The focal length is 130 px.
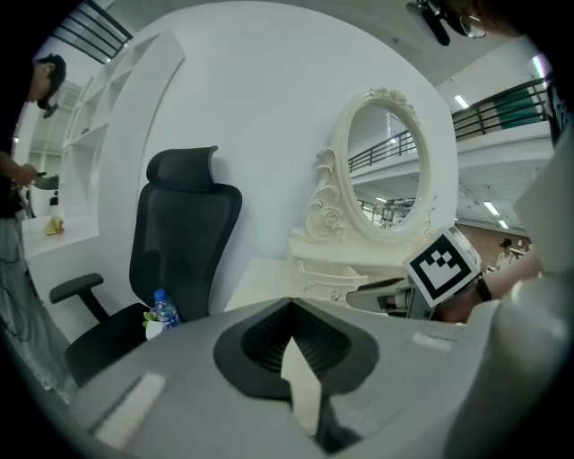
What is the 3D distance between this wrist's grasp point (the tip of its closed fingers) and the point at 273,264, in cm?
35.3

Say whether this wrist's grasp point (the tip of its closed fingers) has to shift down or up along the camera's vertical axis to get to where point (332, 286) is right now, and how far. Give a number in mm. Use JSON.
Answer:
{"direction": "down", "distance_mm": 65}

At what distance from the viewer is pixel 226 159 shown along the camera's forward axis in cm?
48.3

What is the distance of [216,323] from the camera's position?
6.2 centimetres

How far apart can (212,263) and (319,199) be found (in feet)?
1.312

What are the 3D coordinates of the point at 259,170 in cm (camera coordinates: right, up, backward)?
(-11.1, 23.3, -49.6)

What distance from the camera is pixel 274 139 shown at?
47.7cm

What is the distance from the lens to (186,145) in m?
0.461

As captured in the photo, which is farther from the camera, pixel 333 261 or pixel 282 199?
pixel 282 199

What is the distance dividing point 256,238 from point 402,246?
61.2 cm

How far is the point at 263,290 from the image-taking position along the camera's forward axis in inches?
11.98

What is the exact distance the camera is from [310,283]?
0.878 ft

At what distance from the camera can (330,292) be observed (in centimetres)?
26.8

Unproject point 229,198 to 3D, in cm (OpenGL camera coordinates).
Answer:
(-19.0, 10.3, -40.9)

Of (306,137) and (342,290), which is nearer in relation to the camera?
(342,290)

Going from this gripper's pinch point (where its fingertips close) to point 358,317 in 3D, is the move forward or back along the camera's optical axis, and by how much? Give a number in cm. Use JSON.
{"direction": "back", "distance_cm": 4.2}

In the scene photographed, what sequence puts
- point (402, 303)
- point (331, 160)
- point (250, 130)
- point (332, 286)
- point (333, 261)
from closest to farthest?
1. point (402, 303)
2. point (332, 286)
3. point (333, 261)
4. point (331, 160)
5. point (250, 130)

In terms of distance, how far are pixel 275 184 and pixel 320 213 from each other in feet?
0.685

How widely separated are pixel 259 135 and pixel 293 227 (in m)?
0.396

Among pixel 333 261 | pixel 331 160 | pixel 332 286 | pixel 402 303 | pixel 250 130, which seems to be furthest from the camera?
pixel 250 130

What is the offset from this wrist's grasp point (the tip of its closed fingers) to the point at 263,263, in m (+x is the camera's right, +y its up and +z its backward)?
(-0.094, -0.059, -0.344)

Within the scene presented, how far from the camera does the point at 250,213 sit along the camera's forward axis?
1.706 feet

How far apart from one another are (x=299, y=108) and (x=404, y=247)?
0.738m

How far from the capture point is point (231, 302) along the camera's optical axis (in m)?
0.243

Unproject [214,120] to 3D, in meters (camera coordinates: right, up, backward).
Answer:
(-0.319, 0.478, -0.450)

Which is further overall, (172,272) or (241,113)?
(241,113)

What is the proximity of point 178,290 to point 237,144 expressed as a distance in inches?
23.04
